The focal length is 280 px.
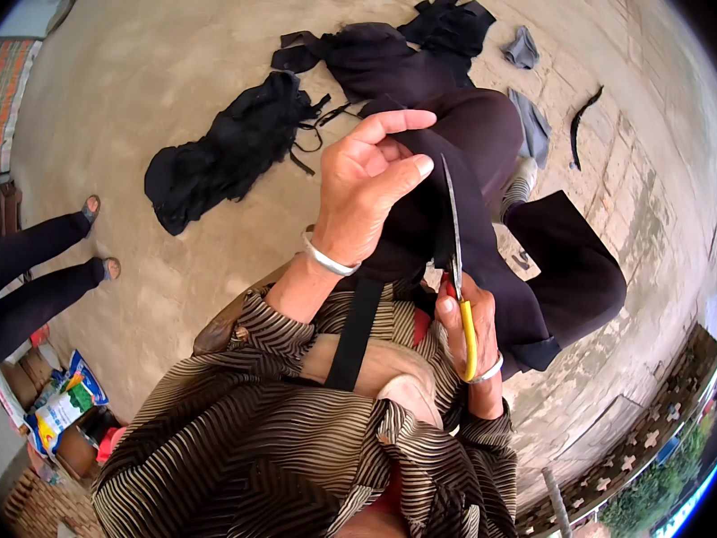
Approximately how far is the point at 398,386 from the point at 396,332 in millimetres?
64

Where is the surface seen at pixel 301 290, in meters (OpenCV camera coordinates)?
(-0.049, 0.019, 0.232)

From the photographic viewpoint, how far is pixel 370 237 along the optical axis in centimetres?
20.0

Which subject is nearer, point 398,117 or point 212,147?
point 398,117

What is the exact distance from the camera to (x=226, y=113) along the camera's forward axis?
61.1cm

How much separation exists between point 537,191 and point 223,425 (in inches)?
34.94

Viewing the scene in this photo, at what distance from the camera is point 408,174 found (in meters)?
0.18

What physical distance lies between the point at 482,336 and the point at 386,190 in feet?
0.58

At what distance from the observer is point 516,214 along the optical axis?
573 millimetres

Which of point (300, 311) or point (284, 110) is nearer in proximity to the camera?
point (300, 311)

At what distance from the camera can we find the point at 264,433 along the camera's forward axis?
0.17 m

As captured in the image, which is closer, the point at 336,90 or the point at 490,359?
the point at 490,359

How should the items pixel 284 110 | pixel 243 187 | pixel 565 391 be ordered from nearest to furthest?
pixel 284 110 → pixel 243 187 → pixel 565 391

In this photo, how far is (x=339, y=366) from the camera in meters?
0.29

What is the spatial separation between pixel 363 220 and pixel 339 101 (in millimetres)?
608

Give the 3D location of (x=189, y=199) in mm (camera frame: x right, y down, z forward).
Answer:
(-496, -207, 682)

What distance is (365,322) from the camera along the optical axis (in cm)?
31.6

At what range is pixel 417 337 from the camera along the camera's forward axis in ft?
1.03

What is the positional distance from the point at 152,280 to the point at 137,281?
94 millimetres

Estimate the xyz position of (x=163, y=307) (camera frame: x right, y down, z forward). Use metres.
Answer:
(-0.779, 0.155, 0.895)

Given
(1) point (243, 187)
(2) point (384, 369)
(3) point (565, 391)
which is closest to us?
(2) point (384, 369)

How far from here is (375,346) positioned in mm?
306

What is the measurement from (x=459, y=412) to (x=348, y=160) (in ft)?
1.10
